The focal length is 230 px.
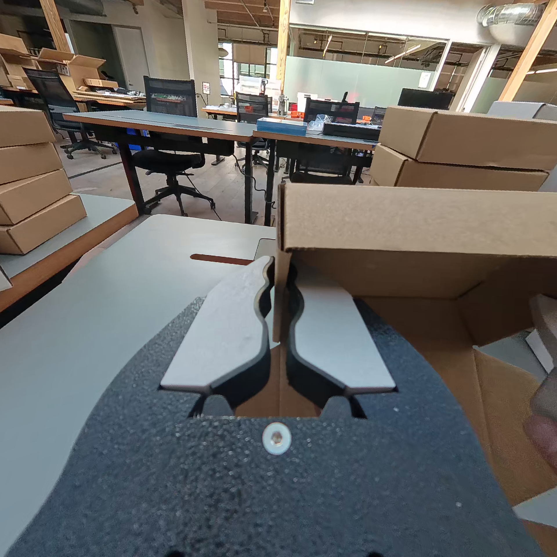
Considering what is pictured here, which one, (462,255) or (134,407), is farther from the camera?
(462,255)

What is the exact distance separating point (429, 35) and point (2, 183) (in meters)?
7.543

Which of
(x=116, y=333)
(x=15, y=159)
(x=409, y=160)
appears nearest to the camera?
(x=409, y=160)

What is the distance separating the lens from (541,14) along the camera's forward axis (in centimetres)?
408.2

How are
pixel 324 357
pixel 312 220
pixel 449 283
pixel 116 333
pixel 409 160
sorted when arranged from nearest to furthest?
pixel 324 357
pixel 312 220
pixel 449 283
pixel 409 160
pixel 116 333

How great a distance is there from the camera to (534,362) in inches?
12.23

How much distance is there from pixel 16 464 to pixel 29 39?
836.8cm

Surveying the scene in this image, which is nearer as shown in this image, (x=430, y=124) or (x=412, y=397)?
(x=412, y=397)

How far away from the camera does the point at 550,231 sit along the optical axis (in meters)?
0.089

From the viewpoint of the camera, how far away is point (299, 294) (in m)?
0.096

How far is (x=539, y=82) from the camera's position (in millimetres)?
4793

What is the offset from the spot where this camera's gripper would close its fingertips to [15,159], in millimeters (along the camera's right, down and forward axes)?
(-388, -165, 202)

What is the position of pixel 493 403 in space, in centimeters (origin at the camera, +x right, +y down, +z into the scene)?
(15.4, 9.0, 16.7)

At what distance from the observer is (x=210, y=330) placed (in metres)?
0.079

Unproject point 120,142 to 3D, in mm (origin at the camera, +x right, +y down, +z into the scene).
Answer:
(-1117, -958, 1650)

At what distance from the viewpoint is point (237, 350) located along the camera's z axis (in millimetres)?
72

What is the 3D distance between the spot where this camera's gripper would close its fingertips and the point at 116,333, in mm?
259

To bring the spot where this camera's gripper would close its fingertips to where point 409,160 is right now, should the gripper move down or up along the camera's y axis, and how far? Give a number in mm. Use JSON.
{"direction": "up", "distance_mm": 113}

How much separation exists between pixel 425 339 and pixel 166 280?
35.7 centimetres

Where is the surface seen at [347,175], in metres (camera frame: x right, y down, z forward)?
(0.603, -0.903, 2.046)

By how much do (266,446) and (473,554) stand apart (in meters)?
0.036

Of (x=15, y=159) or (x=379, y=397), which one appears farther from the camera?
(x=15, y=159)

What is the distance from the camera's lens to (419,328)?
0.189 m

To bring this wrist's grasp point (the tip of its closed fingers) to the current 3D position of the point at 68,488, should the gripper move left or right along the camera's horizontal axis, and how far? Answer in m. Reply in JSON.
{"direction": "left", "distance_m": 0.040}

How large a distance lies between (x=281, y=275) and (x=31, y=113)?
513 millimetres

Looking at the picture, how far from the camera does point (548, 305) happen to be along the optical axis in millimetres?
114

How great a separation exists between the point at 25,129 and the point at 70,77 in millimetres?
4724
